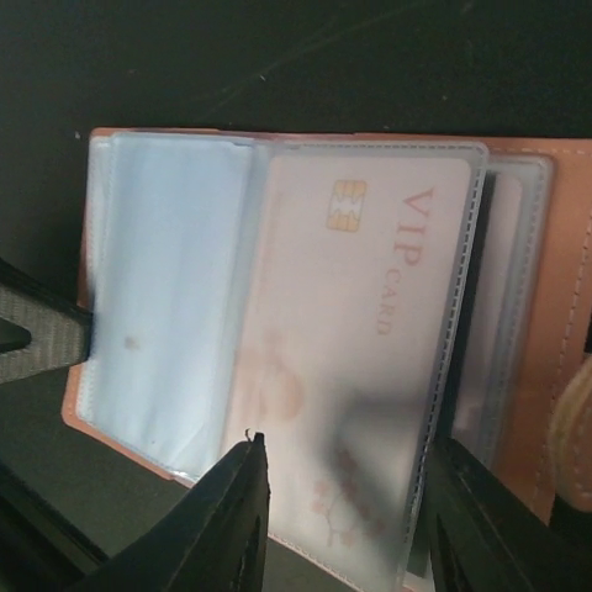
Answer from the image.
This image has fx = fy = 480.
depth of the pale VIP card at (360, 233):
11 cm.
